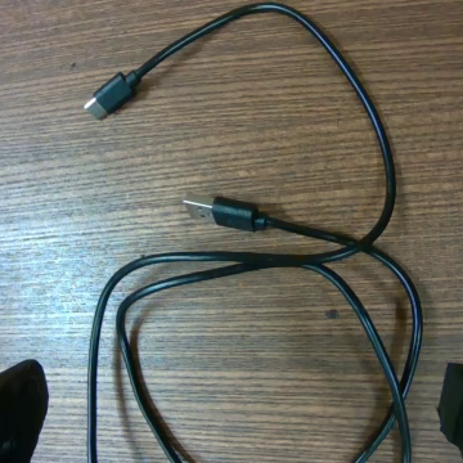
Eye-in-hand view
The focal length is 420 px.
Compute the left/right, up/down and forward/back components of the move to the silver-tipped plug at (226,211), in the hand frame.
left by 10mm, up by 11mm, forward by 77mm
Where is the small dark plug at (111,95) relative to my fingertips, in my own frame?
A: right by 61mm, up by 49mm, forward by 115mm
B: left by 61mm, up by 49mm, forward by 115mm
C: right by 61mm, down by 49mm, forward by 115mm
D: left by 61mm, down by 49mm, forward by 115mm
B: left by 61mm, up by 49mm, forward by 115mm
